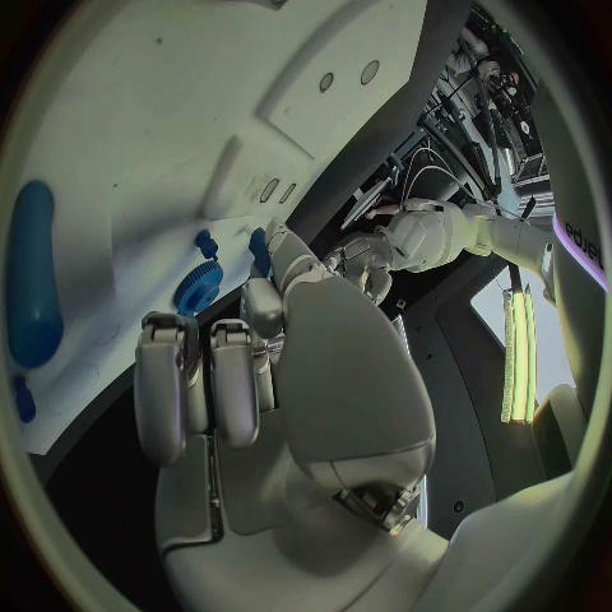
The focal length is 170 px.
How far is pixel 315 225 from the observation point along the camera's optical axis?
0.493m

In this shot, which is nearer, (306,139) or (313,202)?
(306,139)

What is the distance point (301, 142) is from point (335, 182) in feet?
0.730

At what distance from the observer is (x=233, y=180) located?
0.097 meters

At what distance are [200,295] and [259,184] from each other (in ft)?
0.337

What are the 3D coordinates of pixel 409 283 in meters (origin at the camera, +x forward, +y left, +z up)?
(2.698, -1.925, 0.319)

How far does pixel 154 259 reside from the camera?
9.0 cm

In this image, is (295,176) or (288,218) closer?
(295,176)

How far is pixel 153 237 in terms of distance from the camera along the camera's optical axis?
0.256 ft

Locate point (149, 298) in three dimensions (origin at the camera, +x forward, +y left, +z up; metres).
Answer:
(0.111, 0.127, 0.005)

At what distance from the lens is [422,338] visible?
2.059 meters

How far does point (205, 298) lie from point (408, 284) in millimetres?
3252

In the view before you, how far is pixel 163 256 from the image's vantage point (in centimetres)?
9.8

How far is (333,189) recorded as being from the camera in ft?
1.082

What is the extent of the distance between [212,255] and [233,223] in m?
0.040

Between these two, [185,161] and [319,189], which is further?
[319,189]

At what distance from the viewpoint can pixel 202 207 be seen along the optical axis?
0.325 ft

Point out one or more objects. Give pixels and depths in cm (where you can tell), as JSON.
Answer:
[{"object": "long blue cylinder", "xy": [31, 274]}, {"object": "gear", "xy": [193, 287], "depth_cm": 14.7}, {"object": "board", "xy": [142, 129]}]
